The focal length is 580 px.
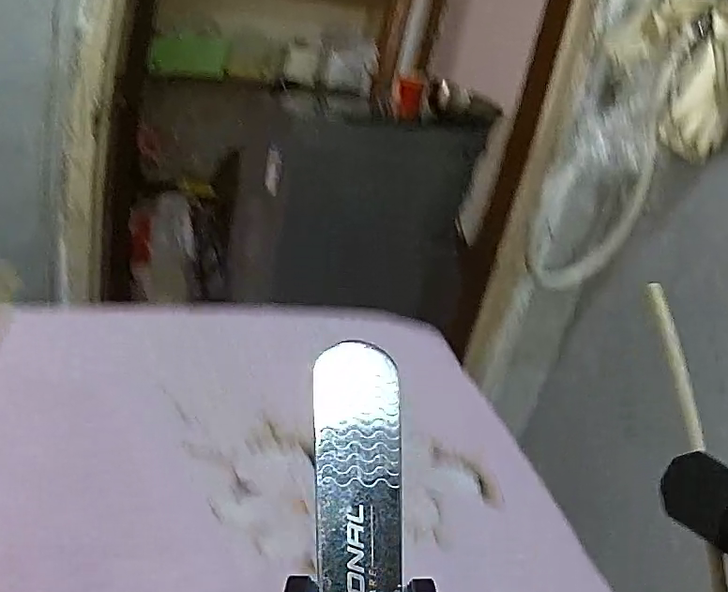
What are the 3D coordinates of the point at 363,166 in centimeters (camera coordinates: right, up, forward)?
(-0.1, 28.0, 122.2)

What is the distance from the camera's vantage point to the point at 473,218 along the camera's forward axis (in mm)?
1283

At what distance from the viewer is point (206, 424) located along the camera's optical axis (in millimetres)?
369

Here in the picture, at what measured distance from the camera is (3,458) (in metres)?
0.29

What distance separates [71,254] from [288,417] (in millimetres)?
545

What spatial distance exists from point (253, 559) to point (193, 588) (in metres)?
0.04

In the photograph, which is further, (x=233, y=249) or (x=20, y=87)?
(x=233, y=249)

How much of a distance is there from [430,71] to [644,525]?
1.55m

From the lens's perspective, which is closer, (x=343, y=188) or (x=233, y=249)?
(x=343, y=188)

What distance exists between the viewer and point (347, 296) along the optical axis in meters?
1.34

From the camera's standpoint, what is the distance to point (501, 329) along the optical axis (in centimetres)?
102.4

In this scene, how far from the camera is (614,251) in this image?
92.1 cm

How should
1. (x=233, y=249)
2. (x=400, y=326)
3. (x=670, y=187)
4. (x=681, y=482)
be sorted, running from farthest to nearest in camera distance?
(x=233, y=249)
(x=670, y=187)
(x=400, y=326)
(x=681, y=482)

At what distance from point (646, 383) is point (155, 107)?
67.84 inches

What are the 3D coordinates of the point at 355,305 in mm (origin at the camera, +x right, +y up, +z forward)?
(-21, -22, 1359)

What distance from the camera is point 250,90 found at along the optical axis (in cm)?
191.5

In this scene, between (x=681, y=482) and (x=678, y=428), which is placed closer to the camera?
(x=681, y=482)

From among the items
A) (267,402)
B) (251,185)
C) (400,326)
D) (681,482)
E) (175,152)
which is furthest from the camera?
(175,152)

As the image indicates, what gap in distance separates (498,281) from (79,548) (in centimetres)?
88.2

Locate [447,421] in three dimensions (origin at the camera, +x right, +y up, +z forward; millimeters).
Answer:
(63, -94, 429)

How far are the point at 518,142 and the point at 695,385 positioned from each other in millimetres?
508

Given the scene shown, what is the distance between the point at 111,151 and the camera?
81.6cm

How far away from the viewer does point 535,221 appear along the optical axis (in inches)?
37.21
